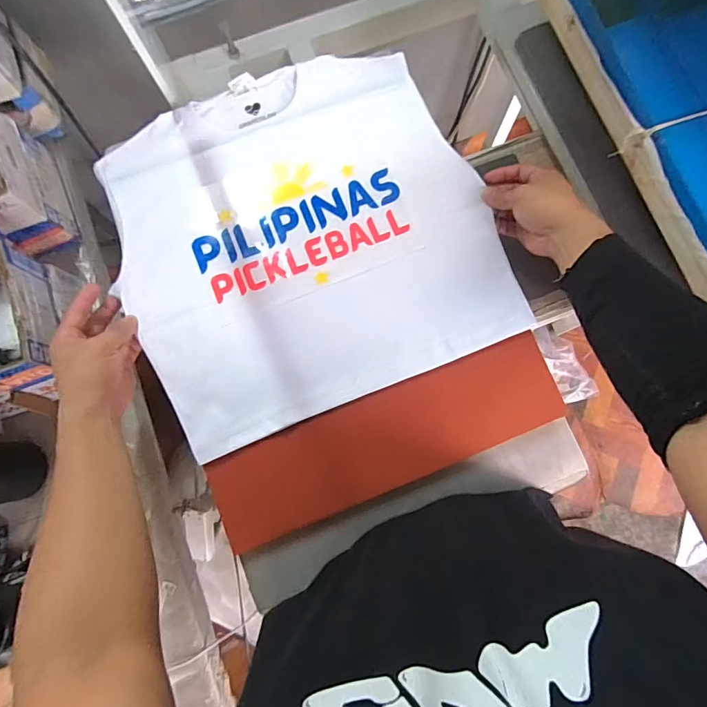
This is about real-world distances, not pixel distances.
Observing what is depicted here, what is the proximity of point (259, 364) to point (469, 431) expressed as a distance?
0.259 metres

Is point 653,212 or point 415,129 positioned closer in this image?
point 653,212

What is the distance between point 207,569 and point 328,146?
0.851 metres

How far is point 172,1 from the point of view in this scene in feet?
1.845

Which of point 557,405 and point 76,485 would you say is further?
point 557,405

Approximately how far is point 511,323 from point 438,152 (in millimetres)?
236

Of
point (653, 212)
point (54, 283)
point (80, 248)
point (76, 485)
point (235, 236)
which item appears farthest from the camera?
point (80, 248)

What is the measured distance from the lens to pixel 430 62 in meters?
1.148

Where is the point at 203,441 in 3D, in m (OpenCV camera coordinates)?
(-0.166, 0.098, 0.492)

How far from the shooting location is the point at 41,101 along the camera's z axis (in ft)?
2.203

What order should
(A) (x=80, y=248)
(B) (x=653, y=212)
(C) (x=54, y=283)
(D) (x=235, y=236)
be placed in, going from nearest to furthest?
1. (B) (x=653, y=212)
2. (D) (x=235, y=236)
3. (C) (x=54, y=283)
4. (A) (x=80, y=248)

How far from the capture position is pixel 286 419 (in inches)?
19.74

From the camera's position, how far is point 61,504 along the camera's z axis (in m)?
0.377

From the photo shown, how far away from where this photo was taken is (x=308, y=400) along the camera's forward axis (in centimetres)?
50.4

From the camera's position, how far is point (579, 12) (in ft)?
1.485

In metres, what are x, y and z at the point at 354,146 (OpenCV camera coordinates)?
(0.002, -0.260, 0.552)

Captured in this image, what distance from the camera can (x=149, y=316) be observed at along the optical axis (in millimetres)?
518

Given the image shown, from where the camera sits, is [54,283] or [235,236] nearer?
[235,236]

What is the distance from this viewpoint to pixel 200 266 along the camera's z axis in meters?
0.533

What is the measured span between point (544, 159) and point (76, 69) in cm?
81.2

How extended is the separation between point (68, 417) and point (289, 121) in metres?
0.436

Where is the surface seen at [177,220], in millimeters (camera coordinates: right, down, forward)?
(-213, -161, 542)

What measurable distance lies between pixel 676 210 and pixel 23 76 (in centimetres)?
86.5
